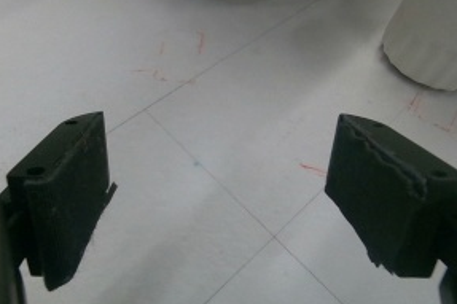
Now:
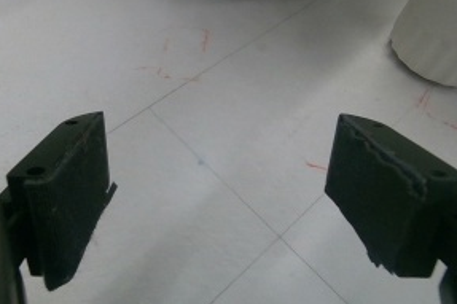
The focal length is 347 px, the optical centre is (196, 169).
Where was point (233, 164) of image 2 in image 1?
[228, 166]
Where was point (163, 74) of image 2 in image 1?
[159, 76]
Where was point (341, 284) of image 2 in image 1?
[335, 282]
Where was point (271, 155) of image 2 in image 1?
[266, 156]
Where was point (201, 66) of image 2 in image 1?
[197, 68]
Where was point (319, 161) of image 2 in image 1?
[313, 162]
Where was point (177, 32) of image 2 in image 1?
[173, 35]
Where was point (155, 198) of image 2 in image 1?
[151, 198]
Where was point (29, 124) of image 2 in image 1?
[26, 126]
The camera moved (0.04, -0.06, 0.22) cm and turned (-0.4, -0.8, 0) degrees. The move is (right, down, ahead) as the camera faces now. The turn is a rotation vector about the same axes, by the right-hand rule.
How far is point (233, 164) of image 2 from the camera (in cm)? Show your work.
Match in image 1: (228, 166)
Lens distortion: small
Without the rotation = (228, 166) rotated by (0.4, 0.8, 0) degrees = (233, 164)
Disparity in x = 233 - 233 = 0 px, too small to triangulate
Depth ≈ 16.7 cm
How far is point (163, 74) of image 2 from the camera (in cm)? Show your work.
Match in image 1: (159, 76)
Lens distortion: small
Without the rotation = (159, 76) rotated by (0.4, 0.8, 0) degrees = (164, 74)
Disparity in x = 164 - 163 = 1 px, too small to triangulate
Depth ≈ 19.4 cm
